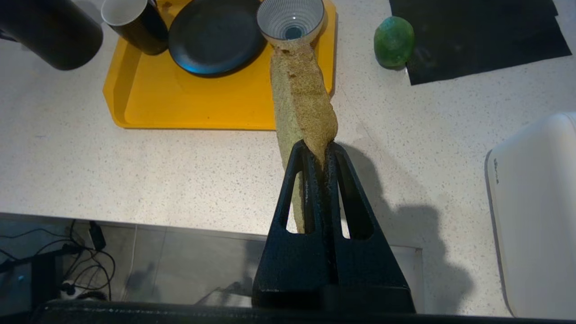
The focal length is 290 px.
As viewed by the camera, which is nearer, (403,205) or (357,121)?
(403,205)

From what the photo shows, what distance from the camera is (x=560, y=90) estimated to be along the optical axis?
1.448ft

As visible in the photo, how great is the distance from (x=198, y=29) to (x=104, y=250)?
125.3cm

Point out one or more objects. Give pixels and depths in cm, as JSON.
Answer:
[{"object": "white appliance", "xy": [536, 211], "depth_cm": 29.8}]

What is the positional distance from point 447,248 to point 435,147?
0.15m

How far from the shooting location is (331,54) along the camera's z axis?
1.598 feet

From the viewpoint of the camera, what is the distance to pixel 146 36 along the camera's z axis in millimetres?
530

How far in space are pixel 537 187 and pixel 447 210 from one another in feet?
0.42

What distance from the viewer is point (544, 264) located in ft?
0.94

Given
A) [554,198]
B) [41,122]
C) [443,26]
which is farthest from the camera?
[41,122]

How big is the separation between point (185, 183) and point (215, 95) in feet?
0.55

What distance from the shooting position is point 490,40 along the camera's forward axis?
0.48 metres

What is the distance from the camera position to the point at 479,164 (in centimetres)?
42.6

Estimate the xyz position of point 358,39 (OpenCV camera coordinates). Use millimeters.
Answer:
(122, -220, 522)

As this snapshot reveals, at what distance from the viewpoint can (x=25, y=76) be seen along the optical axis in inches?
24.55

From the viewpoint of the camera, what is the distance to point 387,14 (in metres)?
0.53

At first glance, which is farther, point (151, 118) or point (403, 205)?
point (151, 118)

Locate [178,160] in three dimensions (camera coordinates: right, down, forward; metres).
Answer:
(-0.194, -0.002, 0.504)
